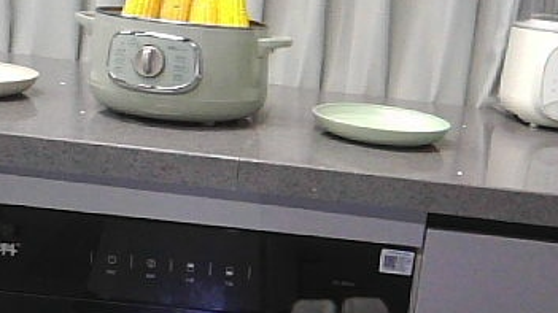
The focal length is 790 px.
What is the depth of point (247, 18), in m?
1.149
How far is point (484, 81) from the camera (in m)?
1.530
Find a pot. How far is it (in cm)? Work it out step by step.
Pixel: (156, 67)
Edge pixels: (89, 57), (266, 77)
Apparent span = √((266 - 89)² + (77 - 57)²) = 178 px
True span ≈ 23.2 cm
Depth = focal length × true span / apparent span = 790 × 23.2 / 178 = 103.0 cm
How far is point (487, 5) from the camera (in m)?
1.504
